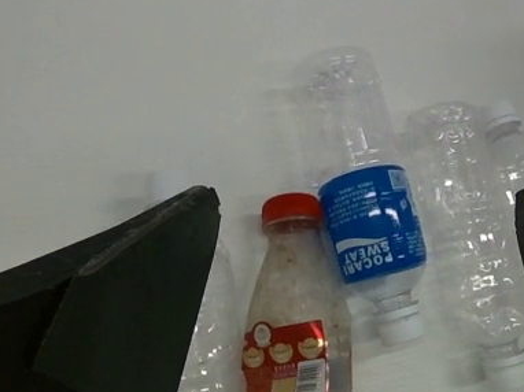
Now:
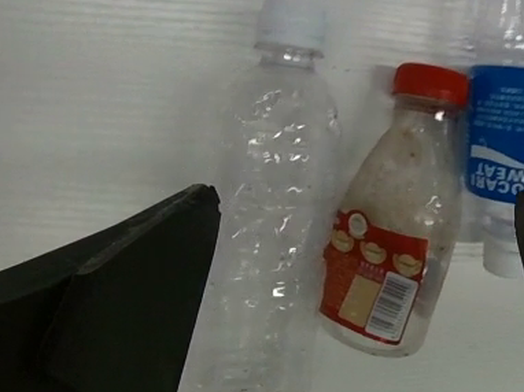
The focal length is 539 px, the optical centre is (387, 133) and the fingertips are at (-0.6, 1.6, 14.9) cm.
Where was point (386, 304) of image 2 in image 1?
[303, 389]
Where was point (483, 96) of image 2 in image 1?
[330, 204]
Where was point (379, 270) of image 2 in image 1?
[291, 366]
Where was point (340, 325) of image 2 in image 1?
out of view
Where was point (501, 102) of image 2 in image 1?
[343, 201]
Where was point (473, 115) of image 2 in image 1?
[329, 222]
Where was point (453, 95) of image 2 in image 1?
[309, 211]
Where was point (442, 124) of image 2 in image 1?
[306, 233]
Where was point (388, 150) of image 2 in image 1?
[270, 264]
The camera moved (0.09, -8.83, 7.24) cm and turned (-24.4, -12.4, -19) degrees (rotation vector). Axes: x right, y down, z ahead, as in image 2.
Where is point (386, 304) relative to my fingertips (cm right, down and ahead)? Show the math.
In image 1: (303, 389)
Lens distortion: small
With the camera's turn undone = (303, 389) rotated by (24.4, 12.4, 19) degrees = (388, 126)
Parallax in y = 126 − 304 = -178 px
Pixels from centre = 126 − 133 = -7 px
Depth = (focal length × move down − pixels from centre × move ahead) ÷ parallax = (539 × (-8.83) − (-7) × 7.24) ÷ (-178) = (-4759.37 − (-50.68)) ÷ (-178) = -4708.69 ÷ (-178) = 26.5 cm
Right of the camera = (x − centre x) × depth ÷ focal length = (386 − 387) × 26.5 ÷ 539 = 0.0 cm
Down from the camera = (y − centre y) × depth ÷ focal length = (304 − 133) × 26.5 ÷ 539 = 8.4 cm
From the fingertips = (right, down, depth) − fingertips = (0.0, 8.4, 26.5) − (-0.6, 1.6, 14.9) = (0.6, 6.8, 11.6) cm
Would closing now pinch that exact spot? no
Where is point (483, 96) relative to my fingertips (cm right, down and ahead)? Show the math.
In image 1: (330, 204)
Lens distortion: small
With the camera's turn undone = (330, 204) rotated by (24.4, 12.4, 19) degrees = (466, -31)
Parallax in y = -31 − 96 = -127 px
Pixels from centre = -31 − 133 = -164 px
Depth = (focal length × move down − pixels from centre × move ahead) ÷ parallax = (539 × (-8.83) − (-164) × 7.24) ÷ (-127) = (-4759.37 − (-1187.36)) ÷ (-127) = -3572.01 ÷ (-127) = 28.1 cm
Right of the camera = (x − centre x) × depth ÷ focal length = (483 − 387) × 28.1 ÷ 539 = 5.0 cm
Down from the camera = (y − centre y) × depth ÷ focal length = (96 − 133) × 28.1 ÷ 539 = -1.9 cm
From the fingertips = (right, down, depth) − fingertips = (5.0, -1.9, 28.1) − (-0.6, 1.6, 14.9) = (5.6, -3.5, 13.2) cm
Would closing now pinch that exact spot? no
